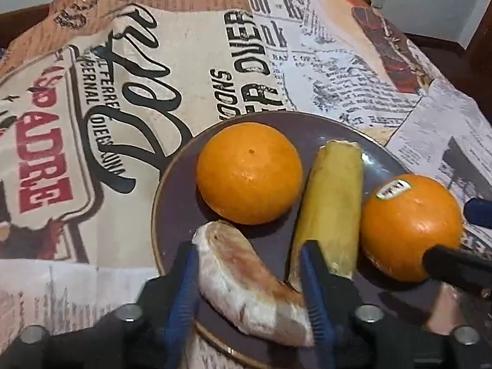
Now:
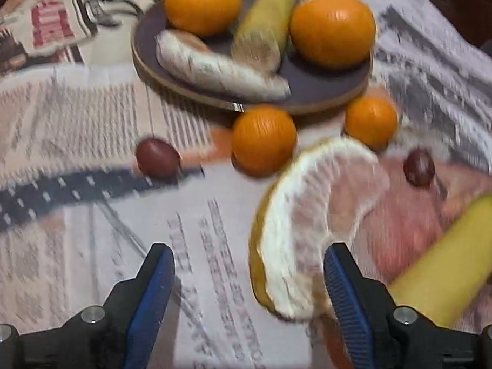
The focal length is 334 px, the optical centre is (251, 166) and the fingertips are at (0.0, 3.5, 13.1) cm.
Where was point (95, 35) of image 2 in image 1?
[101, 204]
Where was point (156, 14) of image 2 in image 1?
[183, 177]
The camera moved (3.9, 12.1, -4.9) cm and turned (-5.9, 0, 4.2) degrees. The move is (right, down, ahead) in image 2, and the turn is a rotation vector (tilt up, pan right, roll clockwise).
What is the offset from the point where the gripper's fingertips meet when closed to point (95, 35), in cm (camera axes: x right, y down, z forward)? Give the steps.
In image 1: (101, 204)
Lens distortion: too large to triangulate
Depth by eye ≈ 24.3 cm
Right of the camera ≈ -13.1 cm
Down from the camera ≈ -11.0 cm
Offset = (right, down, depth) - fingertips = (-13.1, -11.0, 24.3) - (0.0, 3.5, 13.1) = (-13.1, -14.5, 11.2) cm
Is that point where the fingertips would close? no
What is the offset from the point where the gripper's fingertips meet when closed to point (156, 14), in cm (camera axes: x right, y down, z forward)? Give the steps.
In image 1: (183, 177)
Lens distortion: too large to triangulate
Depth by eye ≈ 25.8 cm
Right of the camera ≈ -8.2 cm
Down from the camera ≈ -13.1 cm
Offset = (right, down, depth) - fingertips = (-8.2, -13.1, 25.8) - (0.0, 3.5, 13.1) = (-8.2, -16.6, 12.7) cm
Is that point where the fingertips would close? no
